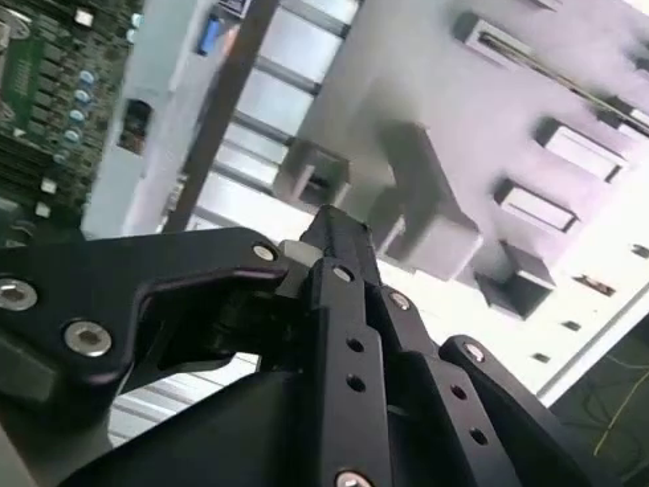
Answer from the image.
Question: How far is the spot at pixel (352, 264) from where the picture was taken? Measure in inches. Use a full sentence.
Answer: The z-distance from the camera to the spot at pixel (352, 264) is 5.5 inches.

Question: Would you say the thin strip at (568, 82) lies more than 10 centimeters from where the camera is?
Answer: Yes.

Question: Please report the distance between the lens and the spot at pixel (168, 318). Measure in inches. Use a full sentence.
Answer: Looking through the camera, the spot at pixel (168, 318) is about 3.9 inches away.

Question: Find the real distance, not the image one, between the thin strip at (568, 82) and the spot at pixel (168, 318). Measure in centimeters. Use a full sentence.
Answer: The Euclidean distance from the thin strip at (568, 82) to the spot at pixel (168, 318) measures 31.5 centimeters.

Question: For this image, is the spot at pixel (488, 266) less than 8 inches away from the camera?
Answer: No.

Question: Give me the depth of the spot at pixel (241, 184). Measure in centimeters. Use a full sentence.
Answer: From the viewpoint of this photo, the spot at pixel (241, 184) is 37.6 centimeters away.

